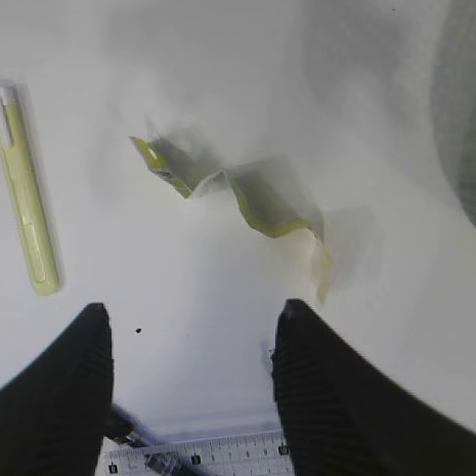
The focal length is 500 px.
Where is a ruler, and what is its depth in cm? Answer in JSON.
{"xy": [203, 455], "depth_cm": 28.8}
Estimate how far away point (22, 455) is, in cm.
6.3
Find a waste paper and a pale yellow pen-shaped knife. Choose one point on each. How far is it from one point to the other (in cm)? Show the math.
Waste paper: at (233, 189), depth ≈ 28.1 cm
Pale yellow pen-shaped knife: at (24, 201), depth ≈ 30.8 cm
Difference in the image plane ≈ 12.7 cm
Depth difference = 30.8 - 28.1 = 2.7 cm
Straight-line distance = sqrt(difference in the image plane^2 + depth difference^2) = sqrt(12.7^2 + 2.7^2) = 13.0 cm
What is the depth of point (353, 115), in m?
0.276
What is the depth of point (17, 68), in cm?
31.1
